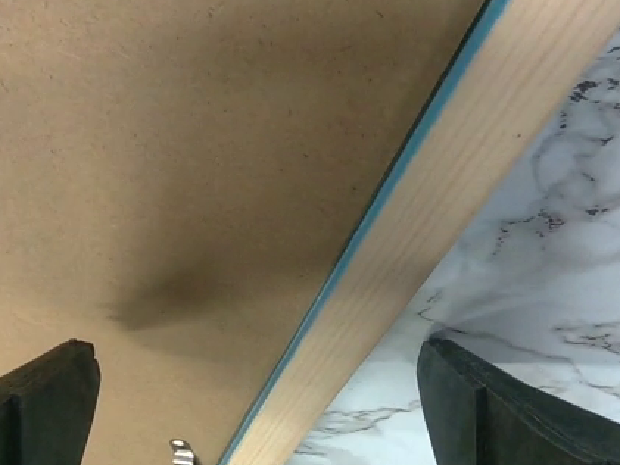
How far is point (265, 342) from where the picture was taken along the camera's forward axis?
0.496ft

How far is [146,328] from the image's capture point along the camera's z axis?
0.518 feet

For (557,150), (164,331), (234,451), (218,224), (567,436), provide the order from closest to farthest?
(567,436) < (557,150) < (218,224) < (164,331) < (234,451)

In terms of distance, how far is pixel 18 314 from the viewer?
6.51 inches

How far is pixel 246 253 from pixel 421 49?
60mm

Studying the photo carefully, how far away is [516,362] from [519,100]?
0.253ft

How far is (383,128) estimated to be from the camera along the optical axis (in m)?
0.11

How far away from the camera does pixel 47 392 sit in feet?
0.36

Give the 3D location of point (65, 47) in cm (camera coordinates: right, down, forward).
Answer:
(-4.8, -3.6, 11.4)

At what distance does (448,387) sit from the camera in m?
0.13

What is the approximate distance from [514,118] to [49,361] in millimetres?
104

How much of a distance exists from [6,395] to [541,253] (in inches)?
4.33

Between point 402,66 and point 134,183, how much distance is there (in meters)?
0.06

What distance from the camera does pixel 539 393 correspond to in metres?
0.10

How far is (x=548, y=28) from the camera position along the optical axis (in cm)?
8.8

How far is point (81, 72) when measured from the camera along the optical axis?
0.382ft

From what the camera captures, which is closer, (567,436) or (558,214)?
(567,436)

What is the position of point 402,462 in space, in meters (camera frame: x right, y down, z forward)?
(0.030, 0.075, 0.184)

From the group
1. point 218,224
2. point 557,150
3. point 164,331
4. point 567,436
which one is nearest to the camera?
point 567,436

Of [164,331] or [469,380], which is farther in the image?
[164,331]

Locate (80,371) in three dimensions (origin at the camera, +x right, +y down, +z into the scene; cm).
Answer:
(-5.3, 3.2, 13.0)

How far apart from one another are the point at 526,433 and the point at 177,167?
0.279ft

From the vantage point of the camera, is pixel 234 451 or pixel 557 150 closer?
pixel 557 150
